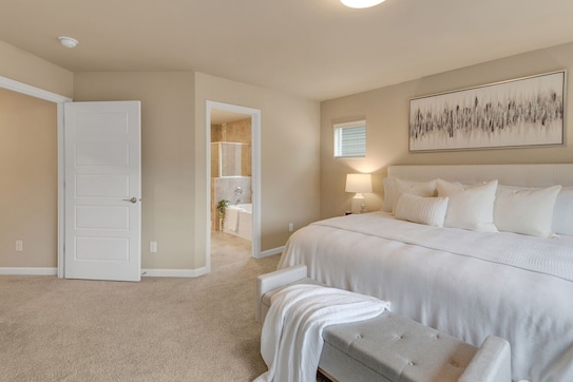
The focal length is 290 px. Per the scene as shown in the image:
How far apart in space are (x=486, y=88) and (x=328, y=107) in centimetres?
216

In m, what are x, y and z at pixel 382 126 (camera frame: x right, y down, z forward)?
(1.33, -0.91, 4.03)

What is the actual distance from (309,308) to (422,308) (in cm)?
65

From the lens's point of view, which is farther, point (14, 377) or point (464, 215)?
point (464, 215)

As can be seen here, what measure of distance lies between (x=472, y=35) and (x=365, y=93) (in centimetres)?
177

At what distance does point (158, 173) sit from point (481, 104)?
3705mm

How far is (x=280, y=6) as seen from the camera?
196cm

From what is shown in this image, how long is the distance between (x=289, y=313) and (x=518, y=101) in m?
3.11

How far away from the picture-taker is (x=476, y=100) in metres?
3.22

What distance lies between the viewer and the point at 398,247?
2.01 meters

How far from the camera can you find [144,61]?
289cm

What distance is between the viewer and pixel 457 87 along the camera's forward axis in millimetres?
3356

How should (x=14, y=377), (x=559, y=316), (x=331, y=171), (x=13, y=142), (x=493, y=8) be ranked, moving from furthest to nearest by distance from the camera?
1. (x=331, y=171)
2. (x=13, y=142)
3. (x=493, y=8)
4. (x=14, y=377)
5. (x=559, y=316)

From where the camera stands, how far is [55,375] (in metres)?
1.69

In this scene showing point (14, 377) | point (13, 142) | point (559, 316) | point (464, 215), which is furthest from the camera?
point (13, 142)

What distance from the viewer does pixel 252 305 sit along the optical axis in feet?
8.77

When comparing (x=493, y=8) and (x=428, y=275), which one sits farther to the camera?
(x=493, y=8)

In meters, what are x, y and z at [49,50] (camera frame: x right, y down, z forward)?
(-2.23, -1.32, 2.53)

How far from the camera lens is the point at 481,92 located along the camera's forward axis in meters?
3.18

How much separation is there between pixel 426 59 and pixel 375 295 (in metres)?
2.50

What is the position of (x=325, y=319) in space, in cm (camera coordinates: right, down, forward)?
(20, 67, 155)

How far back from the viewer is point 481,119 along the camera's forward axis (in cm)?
320

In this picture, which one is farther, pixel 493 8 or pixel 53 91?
pixel 53 91
